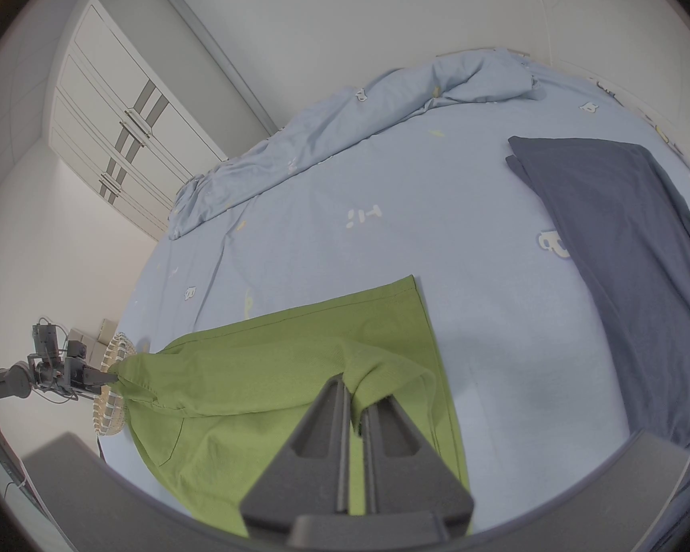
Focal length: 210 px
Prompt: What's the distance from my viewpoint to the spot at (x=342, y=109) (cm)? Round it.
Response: 42 centimetres

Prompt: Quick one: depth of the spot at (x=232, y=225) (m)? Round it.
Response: 0.46 metres

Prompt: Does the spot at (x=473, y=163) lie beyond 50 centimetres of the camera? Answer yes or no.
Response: No

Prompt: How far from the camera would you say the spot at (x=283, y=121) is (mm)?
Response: 1241 millimetres

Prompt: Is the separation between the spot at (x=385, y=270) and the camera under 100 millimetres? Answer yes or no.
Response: No

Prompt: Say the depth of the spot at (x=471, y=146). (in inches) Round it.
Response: 10 inches

